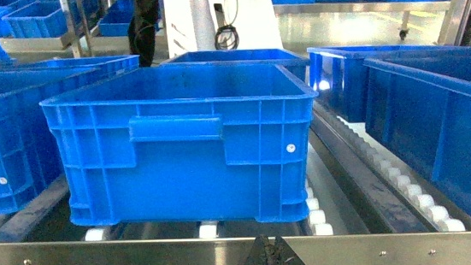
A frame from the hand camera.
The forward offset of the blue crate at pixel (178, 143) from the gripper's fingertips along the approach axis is 28 cm.
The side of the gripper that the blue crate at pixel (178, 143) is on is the left.
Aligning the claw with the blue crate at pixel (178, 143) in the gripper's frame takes 8 cm left and 10 cm down.
